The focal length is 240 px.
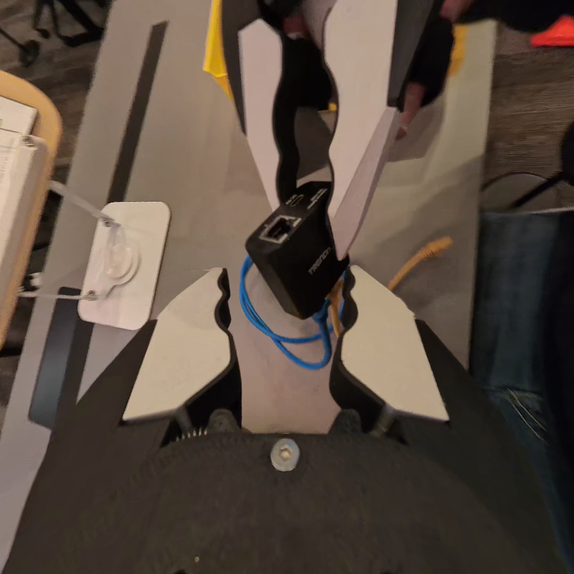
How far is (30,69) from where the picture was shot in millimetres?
2038

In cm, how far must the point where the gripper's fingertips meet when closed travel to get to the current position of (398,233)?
22.1

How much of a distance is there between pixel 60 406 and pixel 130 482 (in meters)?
0.57

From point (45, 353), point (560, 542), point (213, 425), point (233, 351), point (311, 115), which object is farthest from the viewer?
point (45, 353)

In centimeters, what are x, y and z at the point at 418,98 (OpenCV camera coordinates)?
(6.1, -8.8, 11.2)

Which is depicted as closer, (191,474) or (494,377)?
(191,474)

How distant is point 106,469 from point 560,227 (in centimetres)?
42.2

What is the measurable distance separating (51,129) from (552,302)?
23.57 inches

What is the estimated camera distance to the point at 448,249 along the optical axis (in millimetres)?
284

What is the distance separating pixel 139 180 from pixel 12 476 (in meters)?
0.60

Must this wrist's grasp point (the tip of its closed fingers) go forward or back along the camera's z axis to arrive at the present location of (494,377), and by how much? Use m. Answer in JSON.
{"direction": "forward", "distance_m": 0.131}

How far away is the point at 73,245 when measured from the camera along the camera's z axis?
19.17 inches

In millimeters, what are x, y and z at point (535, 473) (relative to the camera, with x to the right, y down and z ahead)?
(239, 180, 231)

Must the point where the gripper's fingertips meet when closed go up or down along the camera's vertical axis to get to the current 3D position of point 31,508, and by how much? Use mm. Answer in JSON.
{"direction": "down", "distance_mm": 52}

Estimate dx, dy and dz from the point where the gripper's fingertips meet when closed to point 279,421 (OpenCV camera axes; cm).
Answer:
(-0.9, 18.6, 17.2)

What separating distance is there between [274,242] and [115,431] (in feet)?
0.26

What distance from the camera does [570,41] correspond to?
34.06 inches

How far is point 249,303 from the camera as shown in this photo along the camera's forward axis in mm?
346

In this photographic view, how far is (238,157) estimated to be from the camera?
15.57 inches

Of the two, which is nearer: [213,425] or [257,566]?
[257,566]

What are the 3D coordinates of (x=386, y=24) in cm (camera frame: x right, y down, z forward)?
(3.2, -8.4, 7.8)

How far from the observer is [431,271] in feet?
0.94

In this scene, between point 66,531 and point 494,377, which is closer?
point 66,531

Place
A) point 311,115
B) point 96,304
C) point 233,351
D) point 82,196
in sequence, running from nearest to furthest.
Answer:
point 233,351, point 311,115, point 96,304, point 82,196

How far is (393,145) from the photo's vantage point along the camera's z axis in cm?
32.0

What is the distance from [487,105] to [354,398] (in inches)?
15.93

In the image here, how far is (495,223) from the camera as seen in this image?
312mm
